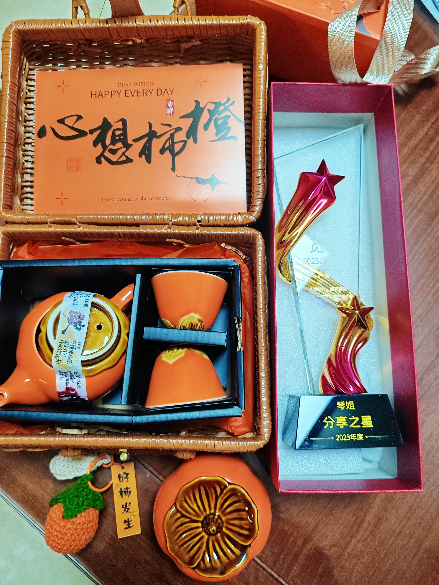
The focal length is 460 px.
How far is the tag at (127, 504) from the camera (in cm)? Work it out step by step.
Opposite edges: (122, 463), (129, 535)
Real span ≈ 6.7 cm
Span in pixels = √((129 − 122)² + (535 − 463)²) = 72 px
Distance = focal length × real span ÷ span in pixels = 460 × 6.7 ÷ 72 = 42.8 cm
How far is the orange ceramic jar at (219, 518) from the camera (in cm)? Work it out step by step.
Opposite edges: (212, 454), (212, 581)
Real span ≈ 11.0 cm
Span in pixels = 581 − 454 = 127 px
Distance = focal length × real span ÷ span in pixels = 460 × 11.0 ÷ 127 = 39.8 cm
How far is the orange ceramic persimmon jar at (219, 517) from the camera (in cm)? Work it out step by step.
Opposite edges: (212, 454), (212, 581)
Real span ≈ 11.0 cm
Span in pixels = 581 − 454 = 127 px
Distance = focal length × real span ÷ span in pixels = 460 × 11.0 ÷ 127 = 39.8 cm
